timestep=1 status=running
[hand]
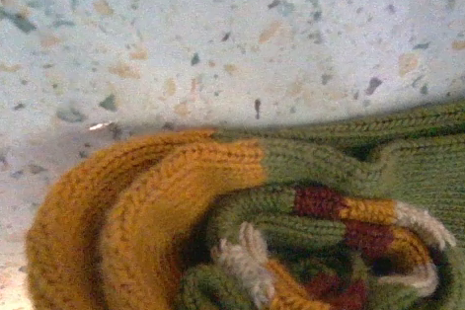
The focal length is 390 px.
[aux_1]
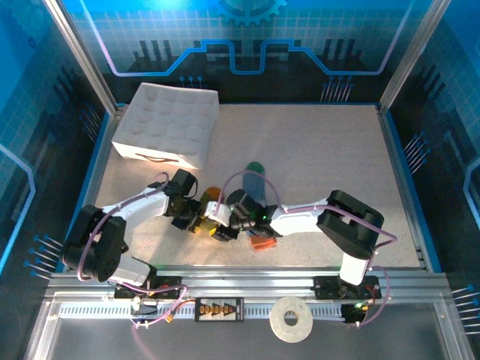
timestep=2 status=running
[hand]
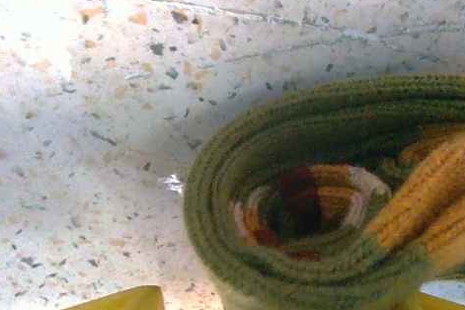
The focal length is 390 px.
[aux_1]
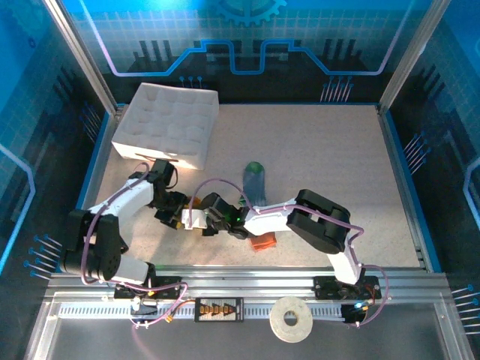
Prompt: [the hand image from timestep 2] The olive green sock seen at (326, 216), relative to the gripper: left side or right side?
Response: right

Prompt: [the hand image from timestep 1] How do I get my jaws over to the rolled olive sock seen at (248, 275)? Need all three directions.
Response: left by 0 cm, up by 3 cm, back by 2 cm

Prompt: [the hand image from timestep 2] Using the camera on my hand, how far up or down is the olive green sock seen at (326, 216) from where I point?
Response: up by 2 cm

